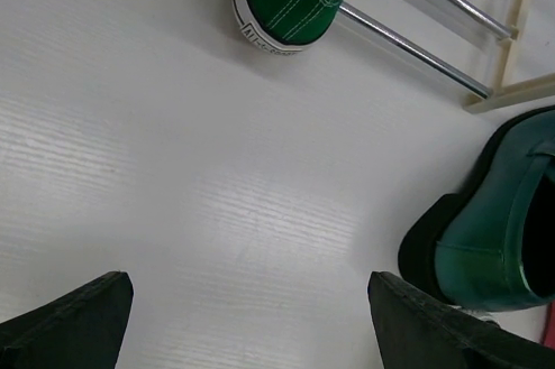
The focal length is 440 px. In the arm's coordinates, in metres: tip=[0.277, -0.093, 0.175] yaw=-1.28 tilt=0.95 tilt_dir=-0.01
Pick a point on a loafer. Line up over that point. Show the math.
Loafer: pixel (499, 247)
Spot straight below the gripper: (164, 254)
Error right in the picture ≈ 0.220 m
Error up in the picture ≈ 0.004 m
Picture right, in the arm's axes = (cos(yaw), sin(yaw)) = (cos(-1.28), sin(-1.28)) = (0.287, -0.958)
Picture up, in the arm's axes = (-sin(yaw), cos(yaw)) = (0.958, 0.287)
Move = error right × picture right + error up × picture up = 0.220 × (0.287, -0.958) + 0.004 × (0.958, 0.287) = (0.067, -0.210) m
Goal = tip + move = (0.277, -0.093) + (0.067, -0.210) = (0.344, -0.303) m
Distance to move = √(0.067² + (-0.210)²) = 0.220 m
Lined up to begin with (within 0.02 m)? 0.220 ≥ 0.02, so no
